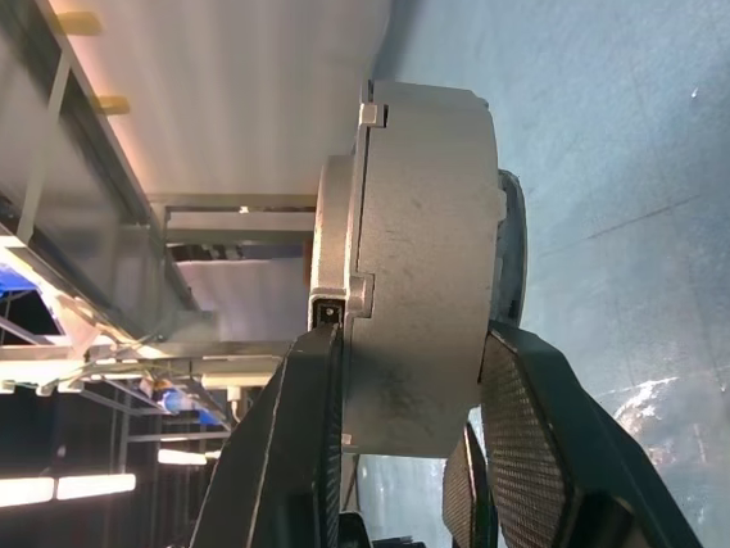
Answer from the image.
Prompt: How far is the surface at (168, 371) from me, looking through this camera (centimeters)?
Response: 98

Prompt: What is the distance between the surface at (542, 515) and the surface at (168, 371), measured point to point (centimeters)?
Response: 101

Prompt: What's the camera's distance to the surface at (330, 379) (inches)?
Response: 3

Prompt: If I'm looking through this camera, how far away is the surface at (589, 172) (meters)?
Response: 0.24

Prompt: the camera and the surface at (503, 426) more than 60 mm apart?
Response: Yes

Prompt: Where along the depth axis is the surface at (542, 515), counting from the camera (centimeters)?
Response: 7

